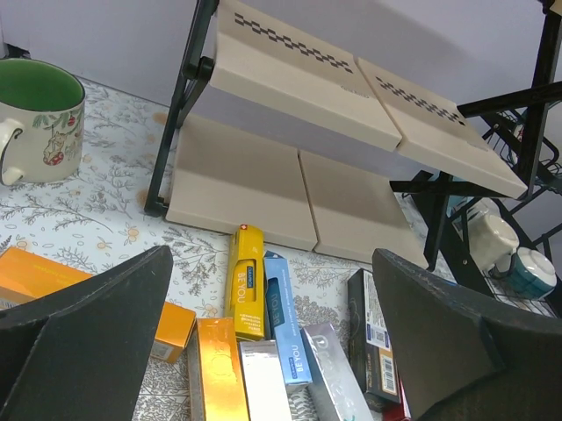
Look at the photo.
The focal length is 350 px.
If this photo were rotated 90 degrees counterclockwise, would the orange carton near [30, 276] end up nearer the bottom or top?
bottom
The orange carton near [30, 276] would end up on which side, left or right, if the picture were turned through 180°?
right
